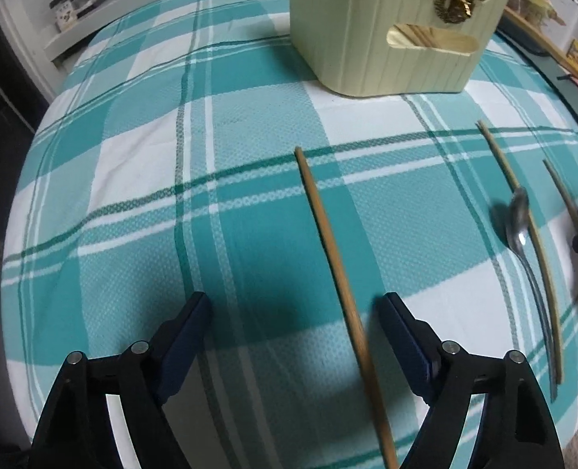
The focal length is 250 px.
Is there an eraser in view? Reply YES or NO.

NO

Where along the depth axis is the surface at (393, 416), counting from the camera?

9.5 cm

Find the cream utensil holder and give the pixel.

(383, 27)

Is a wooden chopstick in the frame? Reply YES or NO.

YES

